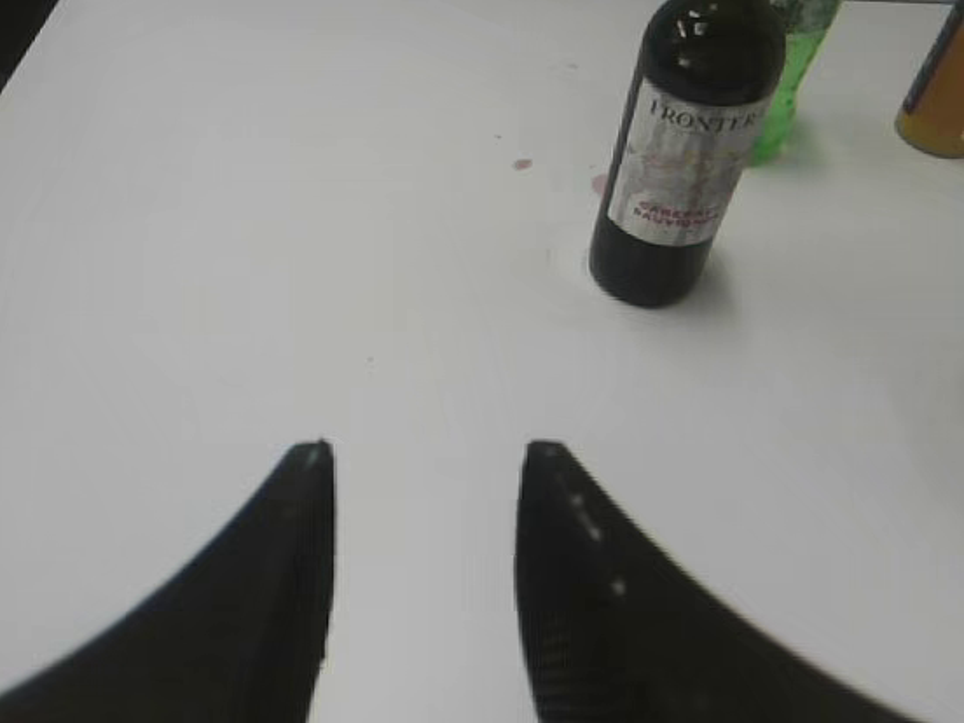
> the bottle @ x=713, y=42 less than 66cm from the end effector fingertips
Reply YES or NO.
YES
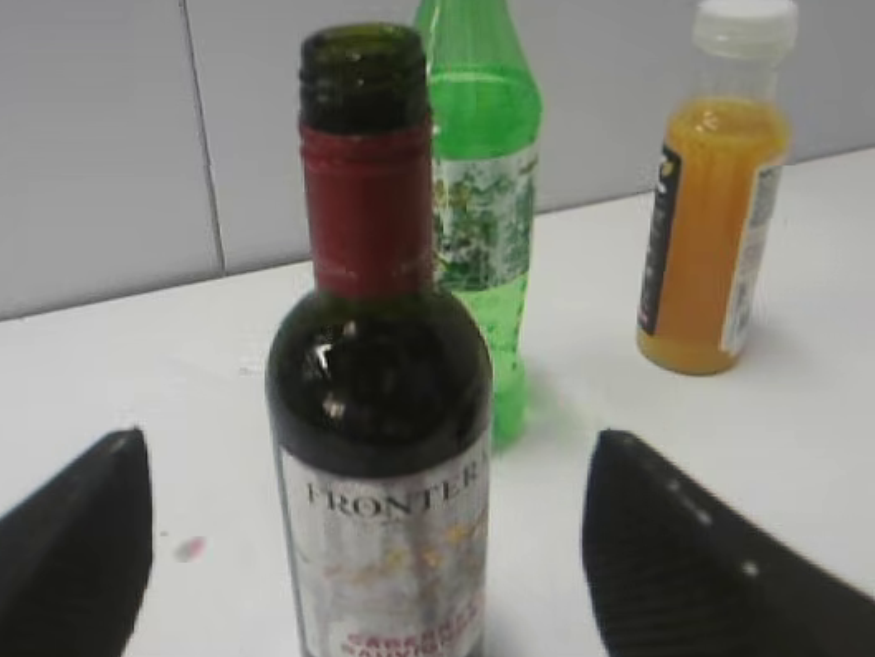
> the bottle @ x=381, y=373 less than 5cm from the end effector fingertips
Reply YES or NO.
NO
